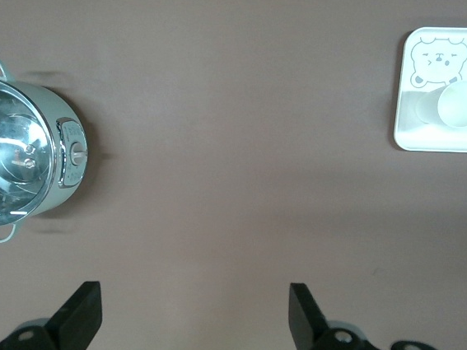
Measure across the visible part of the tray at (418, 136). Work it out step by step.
Physical size ≈ 22.4 cm
Edge pixels: (435, 27), (435, 151)
Size in the image = 151 - 27 = 124 px
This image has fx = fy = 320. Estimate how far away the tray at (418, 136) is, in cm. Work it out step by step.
Distance = focal length × physical size / size in the image = 320 × 22.4 / 124 = 57.8 cm
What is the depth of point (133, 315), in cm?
69.1
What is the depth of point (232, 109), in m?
0.61
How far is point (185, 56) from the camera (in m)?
0.60
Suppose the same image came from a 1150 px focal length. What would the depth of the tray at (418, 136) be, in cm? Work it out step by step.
Distance = focal length × physical size / size in the image = 1150 × 22.4 / 124 = 207.7 cm
